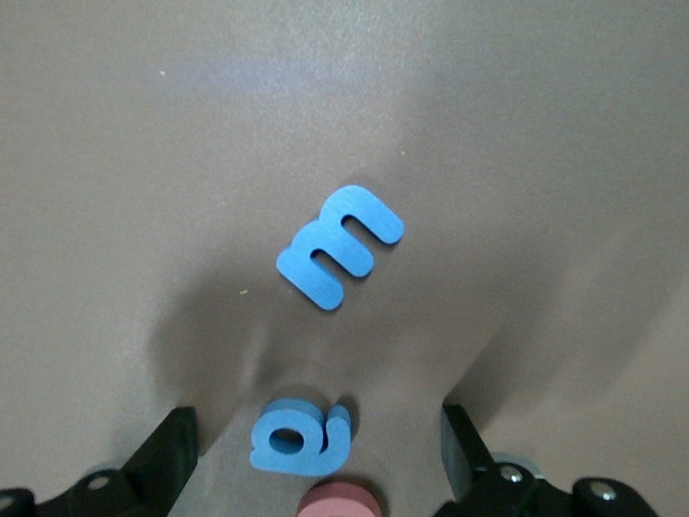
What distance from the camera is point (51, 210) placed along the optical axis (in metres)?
0.133

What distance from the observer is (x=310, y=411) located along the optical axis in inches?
5.44

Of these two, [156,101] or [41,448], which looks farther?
[41,448]

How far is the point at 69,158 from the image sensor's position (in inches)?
5.13

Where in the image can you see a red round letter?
[339,502]

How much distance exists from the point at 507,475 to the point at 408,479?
0.186 ft

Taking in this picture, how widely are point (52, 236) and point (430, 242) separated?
12.3cm

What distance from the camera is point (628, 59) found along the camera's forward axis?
0.123m

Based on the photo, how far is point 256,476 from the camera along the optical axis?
0.150m

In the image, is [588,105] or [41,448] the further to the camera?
[41,448]

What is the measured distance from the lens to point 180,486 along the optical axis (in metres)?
0.133

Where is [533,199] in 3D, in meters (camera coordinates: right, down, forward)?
(0.059, -0.019, 0.131)

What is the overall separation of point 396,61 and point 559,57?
0.049m

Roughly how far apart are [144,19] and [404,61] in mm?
78

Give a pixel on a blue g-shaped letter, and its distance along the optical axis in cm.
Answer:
(303, 436), 14.6 cm

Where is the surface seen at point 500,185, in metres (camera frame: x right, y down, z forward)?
(0.048, -0.023, 0.130)

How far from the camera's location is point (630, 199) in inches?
5.14

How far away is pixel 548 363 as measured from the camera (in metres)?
0.141
